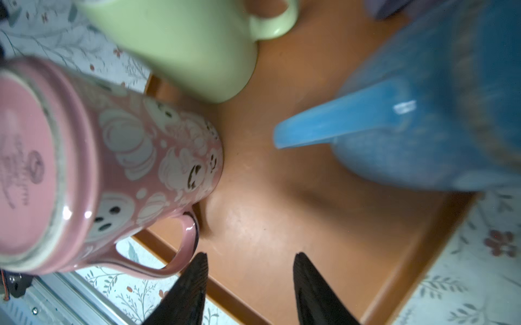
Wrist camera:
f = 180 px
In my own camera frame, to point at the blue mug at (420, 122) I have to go up.
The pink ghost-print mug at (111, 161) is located 8 cm from the end effector's fingertips.
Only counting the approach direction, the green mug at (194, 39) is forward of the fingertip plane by 5 cm.
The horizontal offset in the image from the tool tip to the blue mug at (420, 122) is 5 cm to the right.
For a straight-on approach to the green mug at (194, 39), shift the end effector 3 cm to the left and 10 cm up.
